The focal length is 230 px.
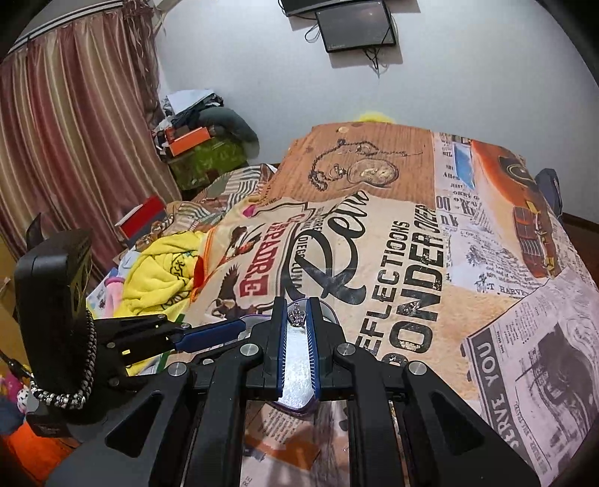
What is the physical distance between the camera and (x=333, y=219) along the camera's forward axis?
1.044 ft

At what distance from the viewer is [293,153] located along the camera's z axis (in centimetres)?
61.4

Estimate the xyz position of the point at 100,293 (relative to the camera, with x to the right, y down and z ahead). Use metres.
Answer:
(-0.759, 0.180, 0.672)

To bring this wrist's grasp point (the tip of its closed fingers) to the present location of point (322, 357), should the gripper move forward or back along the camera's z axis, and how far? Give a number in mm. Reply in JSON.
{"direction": "back", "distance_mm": 55}

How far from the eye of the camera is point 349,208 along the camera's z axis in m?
0.34

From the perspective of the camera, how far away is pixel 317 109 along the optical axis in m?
1.28

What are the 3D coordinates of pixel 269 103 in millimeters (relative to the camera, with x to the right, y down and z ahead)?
(-156, -1003, 1381)

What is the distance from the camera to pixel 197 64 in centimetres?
131.9

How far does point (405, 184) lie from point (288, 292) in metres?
0.37

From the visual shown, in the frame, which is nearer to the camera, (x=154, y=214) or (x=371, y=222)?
(x=371, y=222)

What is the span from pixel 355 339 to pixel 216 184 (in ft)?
3.65

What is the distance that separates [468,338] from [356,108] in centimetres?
138.4

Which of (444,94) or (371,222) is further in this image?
(444,94)

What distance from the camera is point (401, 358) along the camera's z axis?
0.17 metres

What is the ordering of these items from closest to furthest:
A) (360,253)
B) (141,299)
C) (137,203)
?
(360,253) → (141,299) → (137,203)

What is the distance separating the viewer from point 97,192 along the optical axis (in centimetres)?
121.7

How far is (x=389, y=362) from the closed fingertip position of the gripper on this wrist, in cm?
11.3

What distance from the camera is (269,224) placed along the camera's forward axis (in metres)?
0.39

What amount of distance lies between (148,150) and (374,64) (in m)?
1.71

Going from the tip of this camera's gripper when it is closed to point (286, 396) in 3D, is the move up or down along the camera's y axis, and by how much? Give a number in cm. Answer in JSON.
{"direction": "down", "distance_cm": 7.3}

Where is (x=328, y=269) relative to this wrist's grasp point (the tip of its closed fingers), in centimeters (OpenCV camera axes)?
(3.9, -1.3, 12.4)

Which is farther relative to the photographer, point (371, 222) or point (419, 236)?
point (371, 222)

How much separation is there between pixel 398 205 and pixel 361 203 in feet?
0.21

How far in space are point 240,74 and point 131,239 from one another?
4.332ft

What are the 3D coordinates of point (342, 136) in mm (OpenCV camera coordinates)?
(148, -330, 617)

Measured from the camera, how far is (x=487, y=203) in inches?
13.97

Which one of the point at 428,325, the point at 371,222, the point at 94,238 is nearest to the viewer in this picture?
the point at 428,325
